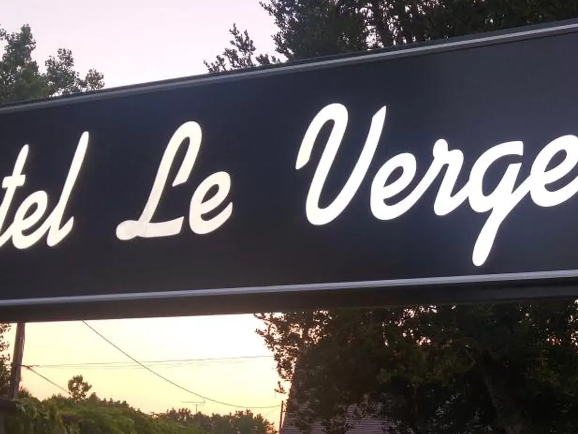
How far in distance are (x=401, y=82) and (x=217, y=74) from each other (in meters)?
0.81

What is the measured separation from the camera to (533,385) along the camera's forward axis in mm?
8424

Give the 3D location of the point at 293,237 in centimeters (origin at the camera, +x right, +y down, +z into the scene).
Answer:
(2, 8, 403)

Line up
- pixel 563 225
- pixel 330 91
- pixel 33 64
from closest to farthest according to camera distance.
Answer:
pixel 563 225 < pixel 330 91 < pixel 33 64

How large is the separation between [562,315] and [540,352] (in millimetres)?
329

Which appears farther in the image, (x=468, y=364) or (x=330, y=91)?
(x=468, y=364)

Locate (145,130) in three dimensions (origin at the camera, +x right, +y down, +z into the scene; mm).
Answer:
(-574, -347, 4588)

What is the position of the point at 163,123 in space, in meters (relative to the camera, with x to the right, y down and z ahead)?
(-0.50, -0.38, 4.55)

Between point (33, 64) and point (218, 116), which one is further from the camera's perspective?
point (33, 64)

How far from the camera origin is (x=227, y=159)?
170 inches

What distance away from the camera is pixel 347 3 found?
8.95 metres

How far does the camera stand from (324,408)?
9.75m

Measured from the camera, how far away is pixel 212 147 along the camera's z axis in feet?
14.4

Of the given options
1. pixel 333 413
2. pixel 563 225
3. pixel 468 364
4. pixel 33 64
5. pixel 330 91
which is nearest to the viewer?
pixel 563 225

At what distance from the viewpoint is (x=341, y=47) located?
8.72m

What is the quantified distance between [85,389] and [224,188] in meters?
7.65

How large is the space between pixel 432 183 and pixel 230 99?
0.99 m

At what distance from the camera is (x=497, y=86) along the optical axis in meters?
3.87

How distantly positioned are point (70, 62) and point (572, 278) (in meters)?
18.9

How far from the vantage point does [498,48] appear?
12.9ft

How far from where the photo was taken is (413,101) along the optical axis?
13.2ft

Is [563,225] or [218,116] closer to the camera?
[563,225]

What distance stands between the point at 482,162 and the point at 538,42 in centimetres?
48
